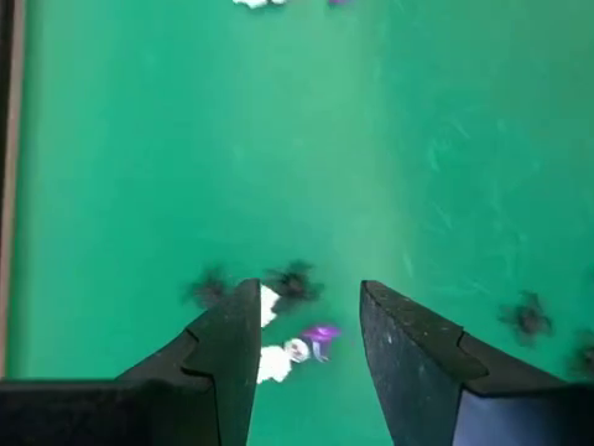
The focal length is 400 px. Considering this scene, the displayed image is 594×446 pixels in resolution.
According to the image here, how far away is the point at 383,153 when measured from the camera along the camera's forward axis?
0.258 meters

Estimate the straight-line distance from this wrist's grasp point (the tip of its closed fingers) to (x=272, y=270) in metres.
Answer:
0.136

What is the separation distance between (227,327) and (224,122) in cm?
19.7

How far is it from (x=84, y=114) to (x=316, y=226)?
160 mm

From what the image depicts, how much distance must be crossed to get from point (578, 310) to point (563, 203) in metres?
0.068

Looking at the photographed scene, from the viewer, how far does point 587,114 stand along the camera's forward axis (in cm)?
27.3

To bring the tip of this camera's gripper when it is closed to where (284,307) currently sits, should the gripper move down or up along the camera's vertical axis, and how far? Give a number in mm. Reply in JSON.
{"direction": "down", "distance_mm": 31}

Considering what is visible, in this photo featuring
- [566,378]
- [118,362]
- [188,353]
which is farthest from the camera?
[566,378]

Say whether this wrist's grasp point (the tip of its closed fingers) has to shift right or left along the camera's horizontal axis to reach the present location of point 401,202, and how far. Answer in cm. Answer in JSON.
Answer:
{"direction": "right", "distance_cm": 6.1}

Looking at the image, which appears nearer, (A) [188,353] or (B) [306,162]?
(A) [188,353]

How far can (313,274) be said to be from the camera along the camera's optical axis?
0.808ft

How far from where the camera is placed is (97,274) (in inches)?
9.22

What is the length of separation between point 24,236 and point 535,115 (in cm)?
33.3

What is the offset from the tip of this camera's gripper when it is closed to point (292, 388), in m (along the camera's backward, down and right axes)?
(-0.129, 0.079, -0.007)

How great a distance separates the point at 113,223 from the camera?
238 mm

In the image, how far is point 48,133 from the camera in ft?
0.784

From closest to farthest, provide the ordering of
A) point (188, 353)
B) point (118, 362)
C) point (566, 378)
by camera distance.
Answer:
1. point (188, 353)
2. point (118, 362)
3. point (566, 378)

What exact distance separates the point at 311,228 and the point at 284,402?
0.105 meters

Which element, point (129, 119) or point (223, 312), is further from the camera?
point (129, 119)

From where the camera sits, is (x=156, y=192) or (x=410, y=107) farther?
(x=410, y=107)

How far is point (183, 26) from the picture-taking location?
0.253 meters

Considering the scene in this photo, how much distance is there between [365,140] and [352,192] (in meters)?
0.035

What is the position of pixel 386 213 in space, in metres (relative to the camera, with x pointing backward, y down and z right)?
(-0.254, -0.006, 0.056)

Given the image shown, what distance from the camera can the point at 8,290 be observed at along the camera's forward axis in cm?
22.8

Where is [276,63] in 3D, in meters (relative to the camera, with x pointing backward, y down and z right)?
(-0.257, -0.102, -0.013)

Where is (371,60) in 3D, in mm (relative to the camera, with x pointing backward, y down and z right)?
(-263, -106, 48)

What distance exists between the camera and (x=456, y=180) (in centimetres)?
26.1
